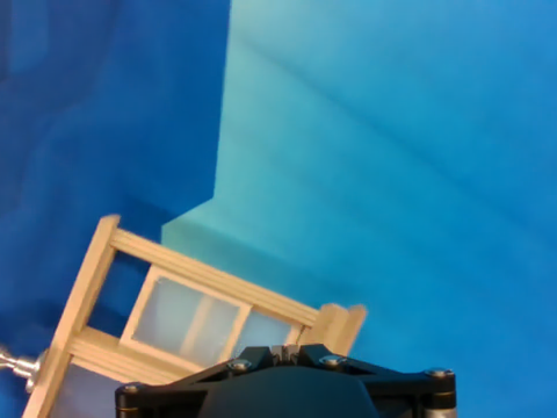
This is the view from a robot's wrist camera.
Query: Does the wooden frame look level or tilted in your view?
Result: Tilted.
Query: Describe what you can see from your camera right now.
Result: A light wooden frame with pale, cloudy-looking panels sits in the lower left, with a shiny metal part at its left edge. Behind it are blue surfaces, dark on the left and lighter on the right. Part of my black gripper shows at the bottom.
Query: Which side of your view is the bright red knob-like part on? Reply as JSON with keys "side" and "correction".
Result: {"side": "left", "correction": "The knob-like part is shiny silver, not bright red."}
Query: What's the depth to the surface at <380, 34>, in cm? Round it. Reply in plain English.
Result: That's 27cm.
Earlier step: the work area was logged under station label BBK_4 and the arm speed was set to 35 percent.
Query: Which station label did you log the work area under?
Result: I logged the work area under station label BBK_4.
